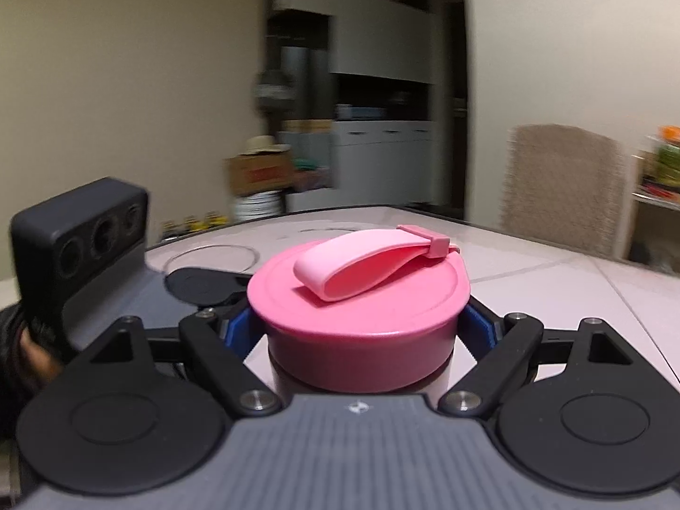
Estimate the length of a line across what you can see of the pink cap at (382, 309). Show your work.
Real span ≈ 7.5 cm
Edge pixels: (267, 336), (470, 289)
Apparent span = √((470 − 267)² + (336 − 289)²) = 208 px
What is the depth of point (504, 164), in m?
1.282
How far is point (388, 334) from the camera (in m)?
0.103
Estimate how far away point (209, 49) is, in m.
1.933
